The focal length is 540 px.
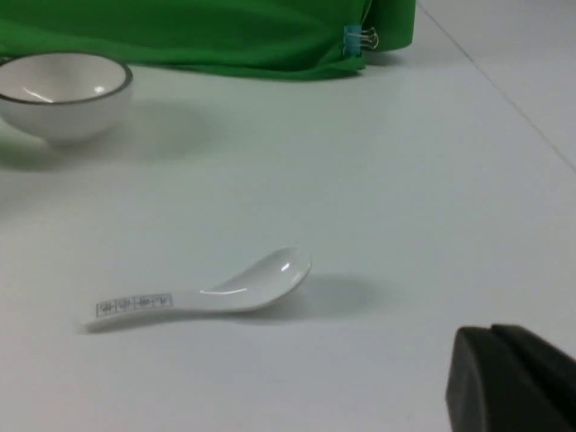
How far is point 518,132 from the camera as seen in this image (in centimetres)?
56.9

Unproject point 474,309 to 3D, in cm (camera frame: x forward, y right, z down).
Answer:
(34.0, 11.7, 5.9)

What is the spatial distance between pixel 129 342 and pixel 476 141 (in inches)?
15.48

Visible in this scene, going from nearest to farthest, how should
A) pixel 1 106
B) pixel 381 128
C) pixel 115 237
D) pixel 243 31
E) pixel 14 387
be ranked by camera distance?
pixel 14 387 → pixel 115 237 → pixel 1 106 → pixel 381 128 → pixel 243 31

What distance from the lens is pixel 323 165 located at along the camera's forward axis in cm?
47.3

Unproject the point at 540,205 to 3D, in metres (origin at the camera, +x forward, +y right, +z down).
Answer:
(0.451, 0.208, -0.009)

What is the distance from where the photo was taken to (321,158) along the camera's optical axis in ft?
1.593

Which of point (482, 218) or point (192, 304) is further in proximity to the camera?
point (482, 218)

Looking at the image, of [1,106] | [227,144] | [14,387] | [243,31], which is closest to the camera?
[14,387]

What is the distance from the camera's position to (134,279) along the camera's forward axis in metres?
0.335

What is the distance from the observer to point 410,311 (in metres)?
0.334

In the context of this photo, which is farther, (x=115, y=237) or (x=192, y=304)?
(x=115, y=237)

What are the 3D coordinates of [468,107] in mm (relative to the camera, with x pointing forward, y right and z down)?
(611, 202, -121)

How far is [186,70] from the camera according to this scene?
2.042ft

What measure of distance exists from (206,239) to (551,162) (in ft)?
1.127

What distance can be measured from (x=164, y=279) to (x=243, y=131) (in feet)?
0.710

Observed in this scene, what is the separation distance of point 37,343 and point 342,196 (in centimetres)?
24.4

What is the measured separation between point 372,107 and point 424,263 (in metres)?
0.262

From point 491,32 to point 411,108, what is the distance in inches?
15.03

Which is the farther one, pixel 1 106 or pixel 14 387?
pixel 1 106

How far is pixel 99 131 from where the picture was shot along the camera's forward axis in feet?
1.462

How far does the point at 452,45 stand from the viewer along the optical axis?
798mm

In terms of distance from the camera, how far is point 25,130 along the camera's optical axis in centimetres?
42.2
